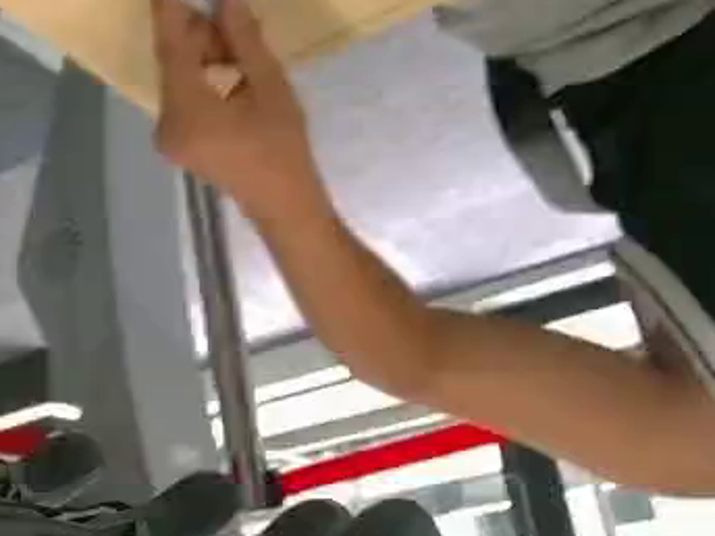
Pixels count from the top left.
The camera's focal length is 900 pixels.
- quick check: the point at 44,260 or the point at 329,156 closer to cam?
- the point at 44,260
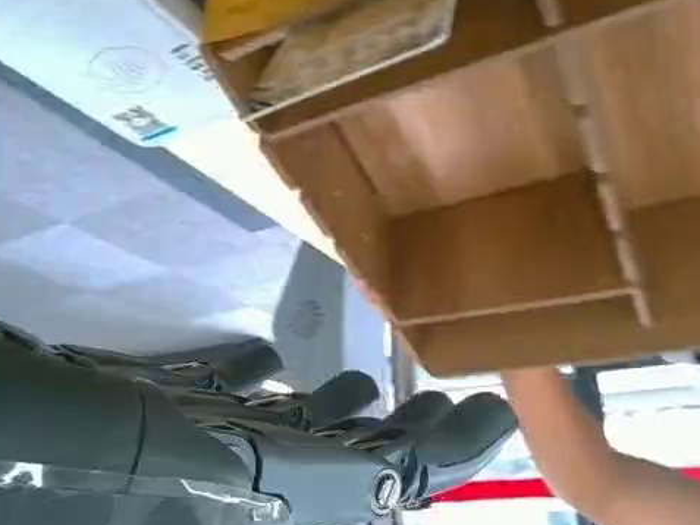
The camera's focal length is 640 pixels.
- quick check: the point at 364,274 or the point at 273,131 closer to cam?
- the point at 273,131
